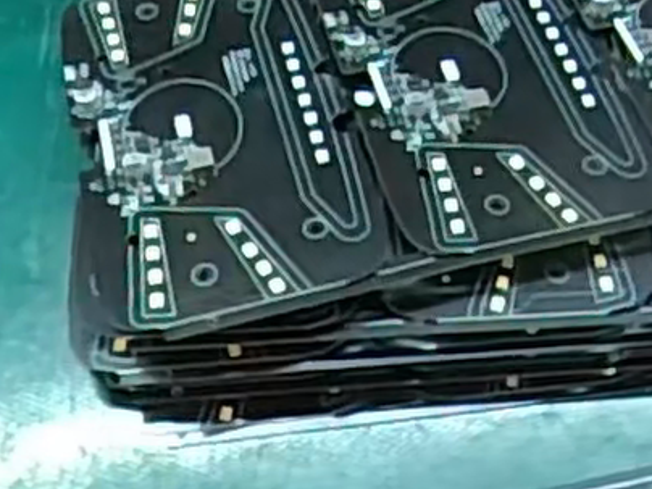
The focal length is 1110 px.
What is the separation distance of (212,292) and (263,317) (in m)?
0.01

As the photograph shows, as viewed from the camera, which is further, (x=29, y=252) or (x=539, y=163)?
(x=29, y=252)

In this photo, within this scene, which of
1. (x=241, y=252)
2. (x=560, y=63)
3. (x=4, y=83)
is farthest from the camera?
(x=4, y=83)

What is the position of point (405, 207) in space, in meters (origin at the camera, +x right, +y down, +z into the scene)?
(0.022, -0.010, 0.298)

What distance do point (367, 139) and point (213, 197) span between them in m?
0.05

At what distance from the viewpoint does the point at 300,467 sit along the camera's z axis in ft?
0.99

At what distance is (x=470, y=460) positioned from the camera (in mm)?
301

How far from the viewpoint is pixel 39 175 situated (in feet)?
1.15

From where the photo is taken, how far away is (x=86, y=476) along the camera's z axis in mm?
304

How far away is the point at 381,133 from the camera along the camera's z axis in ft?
1.03

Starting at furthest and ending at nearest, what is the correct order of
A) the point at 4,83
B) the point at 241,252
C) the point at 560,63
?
the point at 4,83 > the point at 560,63 > the point at 241,252

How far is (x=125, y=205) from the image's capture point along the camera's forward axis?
30.6 cm

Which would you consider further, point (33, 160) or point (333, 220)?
point (33, 160)

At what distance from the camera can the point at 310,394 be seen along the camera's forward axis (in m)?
0.31

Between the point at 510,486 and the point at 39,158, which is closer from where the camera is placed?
the point at 510,486

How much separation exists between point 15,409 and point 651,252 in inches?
7.11

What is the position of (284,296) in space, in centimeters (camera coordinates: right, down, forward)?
(-1.0, 1.3, 28.5)

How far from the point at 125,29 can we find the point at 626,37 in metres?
0.15

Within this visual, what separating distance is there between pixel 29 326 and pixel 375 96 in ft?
0.39

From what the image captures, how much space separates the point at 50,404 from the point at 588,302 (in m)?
0.15

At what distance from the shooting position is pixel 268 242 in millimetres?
295

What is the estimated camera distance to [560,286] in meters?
0.30

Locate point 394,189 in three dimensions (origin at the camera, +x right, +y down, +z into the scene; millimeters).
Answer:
(19, -15, 302)
